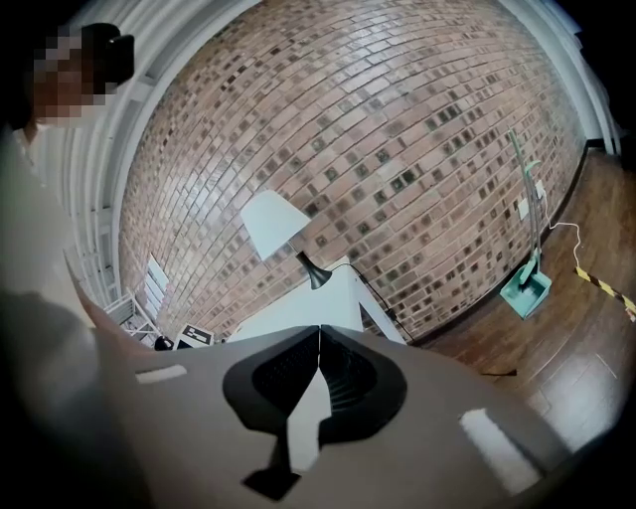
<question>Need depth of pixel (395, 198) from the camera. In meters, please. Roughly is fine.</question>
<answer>Estimated at 0.51 meters.</answer>
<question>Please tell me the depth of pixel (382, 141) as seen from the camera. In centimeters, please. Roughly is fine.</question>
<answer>Roughly 45 centimeters.</answer>
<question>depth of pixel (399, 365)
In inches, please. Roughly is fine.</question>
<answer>Estimated at 2 inches.</answer>
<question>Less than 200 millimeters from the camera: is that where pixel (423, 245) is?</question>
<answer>No</answer>
